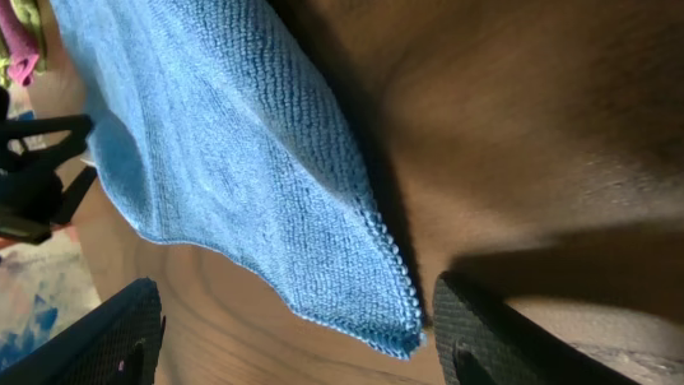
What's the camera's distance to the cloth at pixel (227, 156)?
14.7 centimetres

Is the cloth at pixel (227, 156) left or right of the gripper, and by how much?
left: 2.3 centimetres

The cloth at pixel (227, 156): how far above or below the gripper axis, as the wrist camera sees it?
up: 0.9 centimetres

